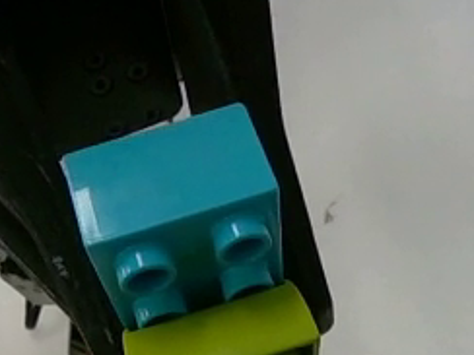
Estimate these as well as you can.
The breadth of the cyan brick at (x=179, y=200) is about 3 cm.
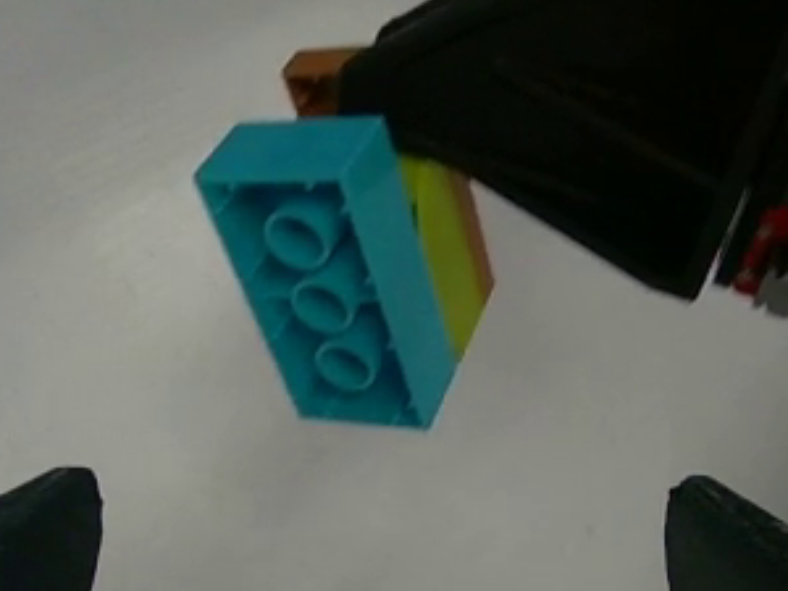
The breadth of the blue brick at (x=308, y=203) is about 4 cm.
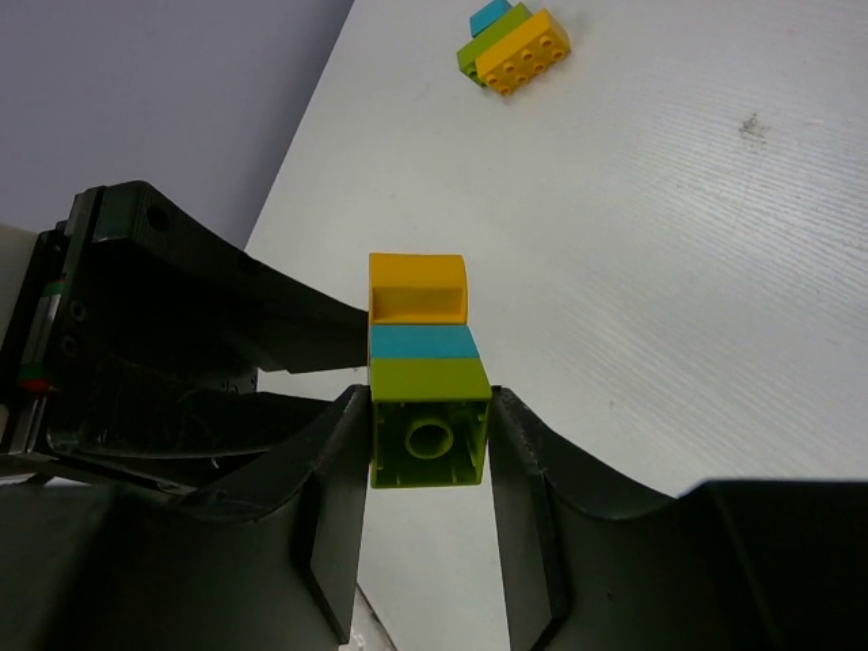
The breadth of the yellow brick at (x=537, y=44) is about 3 cm.
